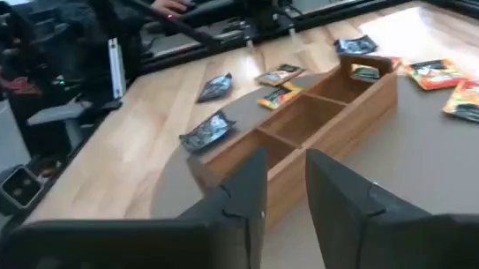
<question>What size is the dark tea sachet @ 213,128 along its longest edge?
[A] 101 mm
[B] 72 mm
[C] 51 mm</question>
<answer>[B] 72 mm</answer>
<question>Given the dark tea sachet @ 213,128 and the wooden tray, return the one farther from the camera.
[A] the wooden tray
[B] the dark tea sachet</question>
<answer>[B] the dark tea sachet</answer>
